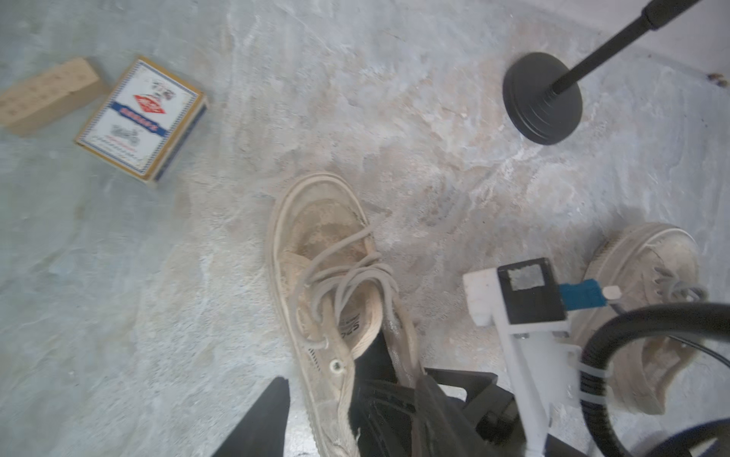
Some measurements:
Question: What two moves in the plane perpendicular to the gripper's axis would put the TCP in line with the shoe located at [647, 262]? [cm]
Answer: Right by 31.6 centimetres, down by 5.6 centimetres.

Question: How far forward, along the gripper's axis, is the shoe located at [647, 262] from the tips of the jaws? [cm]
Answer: 17.1 centimetres.

